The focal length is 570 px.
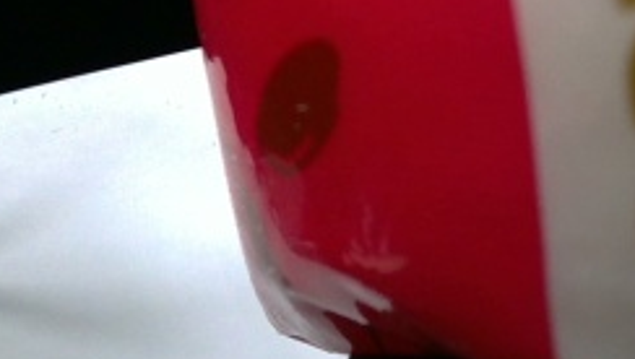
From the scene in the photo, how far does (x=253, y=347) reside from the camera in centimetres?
19.7

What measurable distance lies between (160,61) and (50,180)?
13.5 cm

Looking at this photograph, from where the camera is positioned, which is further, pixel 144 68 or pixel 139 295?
pixel 144 68

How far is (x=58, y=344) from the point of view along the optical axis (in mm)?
209

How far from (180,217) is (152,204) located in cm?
1.8

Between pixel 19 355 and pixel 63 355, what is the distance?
15mm

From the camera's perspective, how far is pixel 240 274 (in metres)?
0.227

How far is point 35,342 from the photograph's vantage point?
211 mm

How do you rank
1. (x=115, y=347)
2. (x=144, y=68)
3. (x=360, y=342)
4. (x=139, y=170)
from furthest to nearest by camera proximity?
(x=144, y=68) → (x=139, y=170) → (x=115, y=347) → (x=360, y=342)

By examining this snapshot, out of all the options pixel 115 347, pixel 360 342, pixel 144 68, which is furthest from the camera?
pixel 144 68

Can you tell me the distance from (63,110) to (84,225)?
4.57 inches

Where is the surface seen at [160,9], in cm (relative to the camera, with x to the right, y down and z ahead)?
(-23.1, -25.5, 90.5)

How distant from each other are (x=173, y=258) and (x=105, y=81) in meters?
0.183

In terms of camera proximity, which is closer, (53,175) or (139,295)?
(139,295)

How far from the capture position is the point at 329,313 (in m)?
0.074

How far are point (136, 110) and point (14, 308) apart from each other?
0.148 metres

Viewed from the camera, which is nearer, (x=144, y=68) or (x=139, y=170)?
(x=139, y=170)

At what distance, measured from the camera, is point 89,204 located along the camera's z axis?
0.902 feet

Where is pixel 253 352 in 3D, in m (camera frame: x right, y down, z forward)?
(-0.021, 0.059, 0.196)

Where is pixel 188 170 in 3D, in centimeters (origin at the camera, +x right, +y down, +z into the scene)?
(-6.1, -0.4, 28.9)

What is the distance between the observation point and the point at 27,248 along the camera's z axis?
254 millimetres

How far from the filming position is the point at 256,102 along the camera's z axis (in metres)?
0.073

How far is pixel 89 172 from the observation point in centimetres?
29.6
